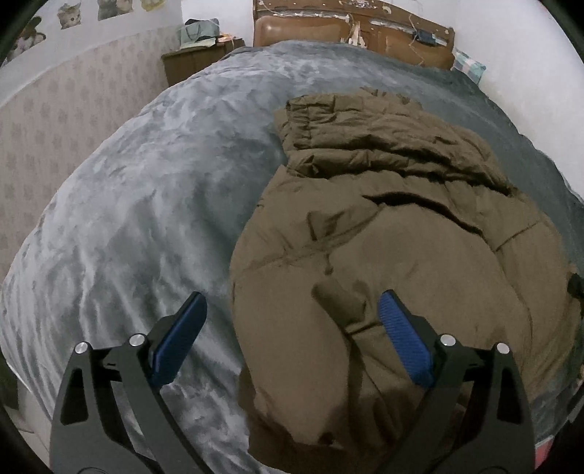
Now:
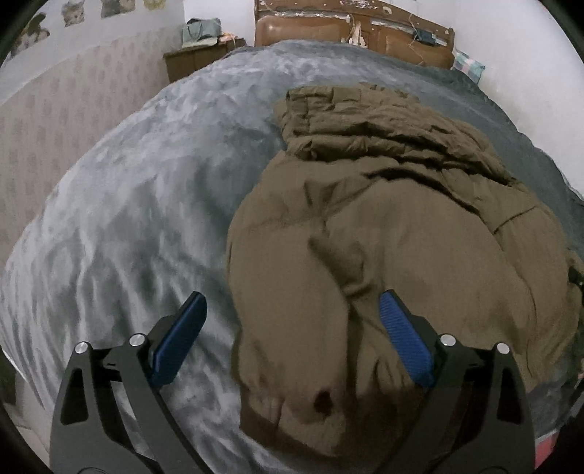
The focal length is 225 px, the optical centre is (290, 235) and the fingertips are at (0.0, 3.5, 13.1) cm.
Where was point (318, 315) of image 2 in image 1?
[320, 355]
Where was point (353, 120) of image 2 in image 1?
[355, 132]
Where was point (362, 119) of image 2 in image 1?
[365, 131]
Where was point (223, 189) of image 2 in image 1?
[224, 208]
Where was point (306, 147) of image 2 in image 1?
[308, 161]
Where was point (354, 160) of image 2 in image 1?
[356, 175]
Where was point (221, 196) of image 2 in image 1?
[221, 215]
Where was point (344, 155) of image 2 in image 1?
[346, 170]
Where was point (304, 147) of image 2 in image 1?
[306, 162]
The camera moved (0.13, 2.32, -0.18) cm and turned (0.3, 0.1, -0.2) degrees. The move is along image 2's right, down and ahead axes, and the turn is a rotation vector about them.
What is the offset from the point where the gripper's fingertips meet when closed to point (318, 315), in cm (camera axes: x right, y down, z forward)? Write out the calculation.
Match in image 1: (320, 355)
Lens distortion: too large to triangulate
Estimated depth ≈ 10.6 cm
Right of the camera ≈ 1.4 cm
Down from the camera ≈ 4.0 cm
Offset = (right, down, depth) - fingertips = (1.4, 4.0, 10.6) - (0.0, 3.5, 13.1) = (1.4, 0.5, -2.5) cm
Is that point where the fingertips would close? maybe
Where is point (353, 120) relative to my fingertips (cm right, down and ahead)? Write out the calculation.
Match in image 1: (355, 132)
Lens distortion: too large to triangulate
Estimated depth ≈ 26.9 cm
Right of the camera ≈ 8.5 cm
Down from the camera ≈ -15.7 cm
Offset = (right, down, depth) - fingertips = (8.5, -15.7, 26.9) - (0.0, 3.5, 13.1) = (8.5, -19.2, 13.8) cm
Is that point where the fingertips would close? no
